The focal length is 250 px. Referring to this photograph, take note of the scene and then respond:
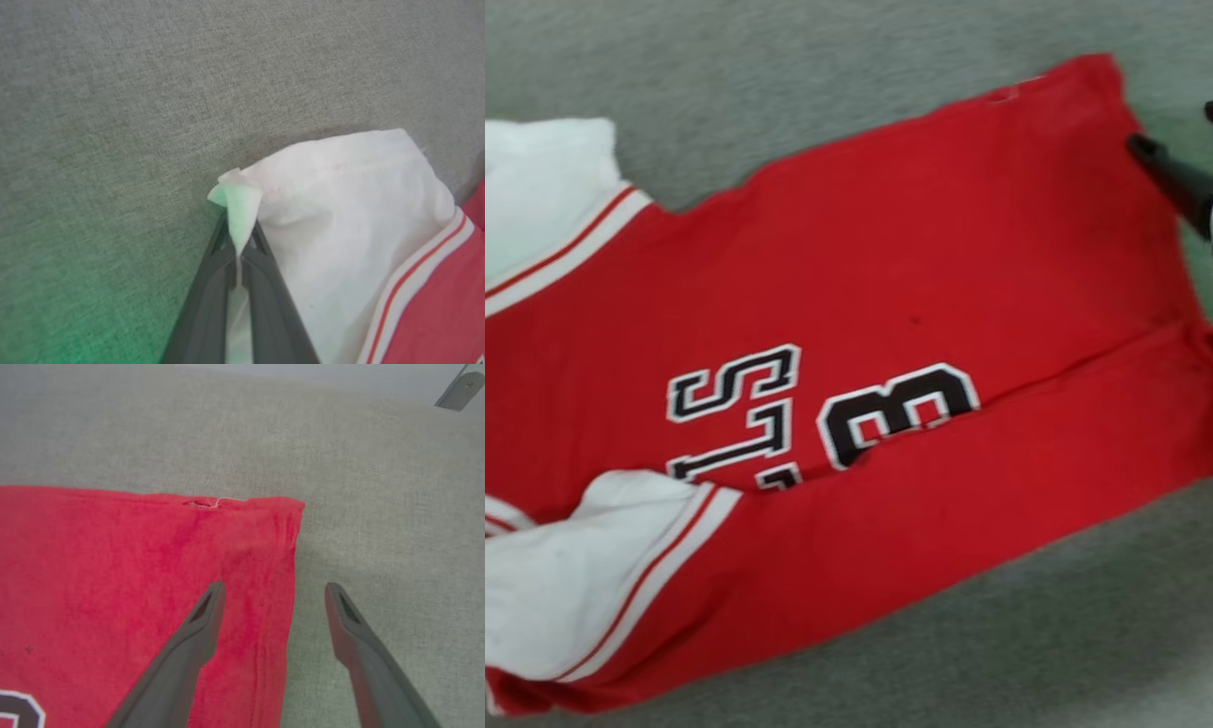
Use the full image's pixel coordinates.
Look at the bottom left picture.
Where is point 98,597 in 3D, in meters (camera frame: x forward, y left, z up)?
(0.166, 0.090, -0.033)

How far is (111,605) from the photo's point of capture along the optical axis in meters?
0.16

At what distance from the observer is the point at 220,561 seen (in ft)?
0.54

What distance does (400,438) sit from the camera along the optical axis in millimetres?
203

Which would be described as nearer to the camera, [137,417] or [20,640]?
[20,640]

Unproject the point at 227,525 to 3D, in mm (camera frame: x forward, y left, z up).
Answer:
(171, 10, 14)

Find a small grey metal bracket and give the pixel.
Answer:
[460,390]

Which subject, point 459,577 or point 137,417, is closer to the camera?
point 459,577

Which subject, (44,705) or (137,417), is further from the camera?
(137,417)

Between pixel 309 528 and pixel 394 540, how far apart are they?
6.3 cm

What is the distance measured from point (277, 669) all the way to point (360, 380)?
0.40 metres

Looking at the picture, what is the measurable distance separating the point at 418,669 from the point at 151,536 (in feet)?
0.64

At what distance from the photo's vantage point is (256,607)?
15.7cm

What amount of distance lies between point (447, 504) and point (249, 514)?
0.522 ft

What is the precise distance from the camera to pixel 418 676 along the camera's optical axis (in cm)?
14.5

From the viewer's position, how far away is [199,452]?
0.20 m

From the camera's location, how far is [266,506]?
0.17m

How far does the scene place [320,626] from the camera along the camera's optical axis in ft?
0.51
